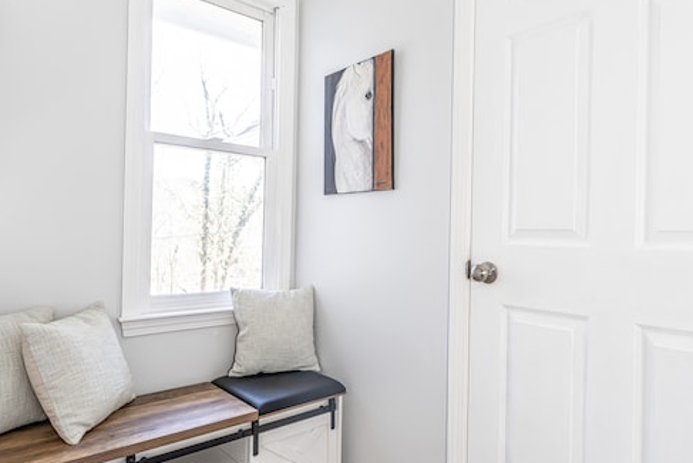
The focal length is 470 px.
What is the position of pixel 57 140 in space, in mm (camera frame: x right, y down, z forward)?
(-1087, -343, 1744)

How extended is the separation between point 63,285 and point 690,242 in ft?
6.64

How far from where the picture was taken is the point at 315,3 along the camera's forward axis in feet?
7.61

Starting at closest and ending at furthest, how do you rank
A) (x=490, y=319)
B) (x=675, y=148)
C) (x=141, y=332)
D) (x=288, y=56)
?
(x=675, y=148)
(x=490, y=319)
(x=141, y=332)
(x=288, y=56)

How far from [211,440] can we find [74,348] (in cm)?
57

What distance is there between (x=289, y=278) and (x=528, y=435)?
133 centimetres

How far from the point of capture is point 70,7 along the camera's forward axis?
1757 millimetres

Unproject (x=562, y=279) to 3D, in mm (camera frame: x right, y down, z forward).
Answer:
(647, 144, 1401)

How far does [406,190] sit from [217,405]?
3.65 feet

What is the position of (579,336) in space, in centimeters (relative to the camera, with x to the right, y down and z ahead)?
(68, 31, 137)

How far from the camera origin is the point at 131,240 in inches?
75.5

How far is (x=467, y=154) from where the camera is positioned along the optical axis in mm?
1642

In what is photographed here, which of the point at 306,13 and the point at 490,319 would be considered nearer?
the point at 490,319

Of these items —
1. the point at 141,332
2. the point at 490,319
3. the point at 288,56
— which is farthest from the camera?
the point at 288,56

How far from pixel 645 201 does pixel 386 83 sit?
3.49 ft

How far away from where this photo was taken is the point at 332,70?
2196mm

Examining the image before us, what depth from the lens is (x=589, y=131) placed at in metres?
1.34

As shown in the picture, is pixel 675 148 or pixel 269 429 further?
pixel 269 429

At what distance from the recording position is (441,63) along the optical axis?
5.66ft

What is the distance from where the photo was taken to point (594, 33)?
133cm

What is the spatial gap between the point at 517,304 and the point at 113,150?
164 cm

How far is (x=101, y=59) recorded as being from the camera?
184 centimetres
